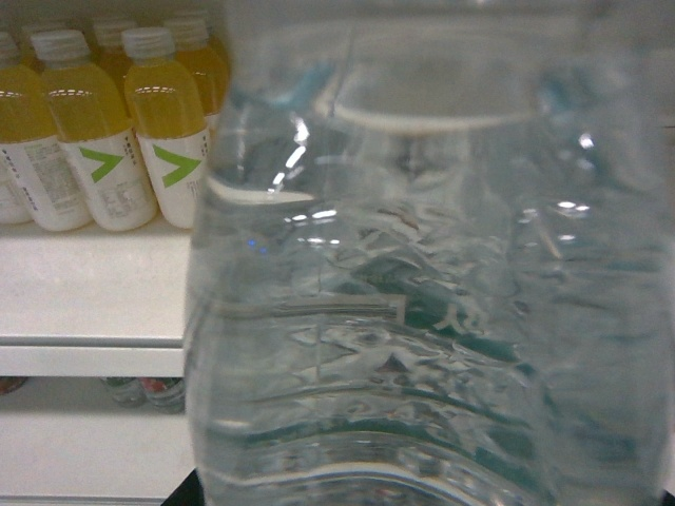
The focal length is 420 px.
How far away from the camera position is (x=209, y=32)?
39.9 cm

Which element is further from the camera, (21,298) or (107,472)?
(107,472)

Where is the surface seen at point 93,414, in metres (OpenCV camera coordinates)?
(-0.371, 0.226, 0.619)

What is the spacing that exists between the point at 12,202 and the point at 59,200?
69 mm

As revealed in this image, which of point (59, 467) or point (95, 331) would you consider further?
point (59, 467)

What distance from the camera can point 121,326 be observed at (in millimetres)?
338

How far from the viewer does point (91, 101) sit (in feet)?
1.232

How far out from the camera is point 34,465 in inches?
22.19

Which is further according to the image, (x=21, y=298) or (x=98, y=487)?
(x=98, y=487)

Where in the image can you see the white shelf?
(90,286)

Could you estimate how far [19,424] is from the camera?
611mm

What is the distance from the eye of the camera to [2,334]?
335 mm

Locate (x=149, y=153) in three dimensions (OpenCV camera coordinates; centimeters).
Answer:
(-18.2, -10.1, 39.1)

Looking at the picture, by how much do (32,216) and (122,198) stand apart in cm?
11.1

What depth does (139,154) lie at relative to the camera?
42.1 centimetres

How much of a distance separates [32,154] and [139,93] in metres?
0.129

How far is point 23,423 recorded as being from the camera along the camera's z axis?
0.613 meters

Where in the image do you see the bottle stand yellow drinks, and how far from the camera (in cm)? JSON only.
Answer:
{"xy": [107, 148], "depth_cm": 39.3}

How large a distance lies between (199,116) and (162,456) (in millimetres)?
448
